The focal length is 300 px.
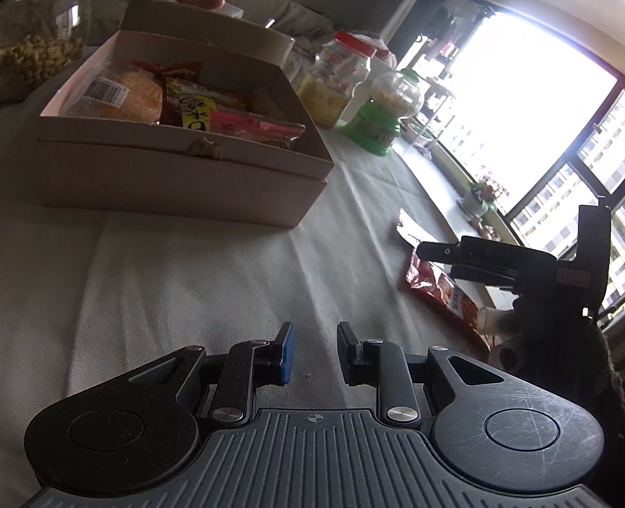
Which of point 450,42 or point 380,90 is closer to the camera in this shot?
point 380,90

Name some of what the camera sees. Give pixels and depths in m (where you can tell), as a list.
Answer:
- pale pink open box [182,169]: 0.161 m
- glass jar [33,46]
- red-lidded plastic jar [340,82]: 0.379 m
- green candy dispenser [385,110]: 0.427 m

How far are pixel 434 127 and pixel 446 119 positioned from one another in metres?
0.21

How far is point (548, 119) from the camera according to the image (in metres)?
1.90

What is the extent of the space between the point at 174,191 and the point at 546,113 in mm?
3171

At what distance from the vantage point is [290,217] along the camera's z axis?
0.752ft

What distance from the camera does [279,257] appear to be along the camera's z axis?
0.21m

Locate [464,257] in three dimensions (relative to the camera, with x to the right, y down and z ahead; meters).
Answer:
(0.126, 0.003, 0.223)

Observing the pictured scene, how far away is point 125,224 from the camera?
162mm

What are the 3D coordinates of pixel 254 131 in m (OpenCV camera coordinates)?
(-0.041, -0.085, 0.191)

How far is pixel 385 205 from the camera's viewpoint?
1.171 feet

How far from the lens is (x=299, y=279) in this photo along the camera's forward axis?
0.685ft

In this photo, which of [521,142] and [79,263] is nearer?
[79,263]

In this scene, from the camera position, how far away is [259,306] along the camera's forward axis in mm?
178

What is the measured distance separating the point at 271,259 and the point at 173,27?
1.011ft

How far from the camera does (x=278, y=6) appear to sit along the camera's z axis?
1438 millimetres

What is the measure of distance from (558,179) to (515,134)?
631mm
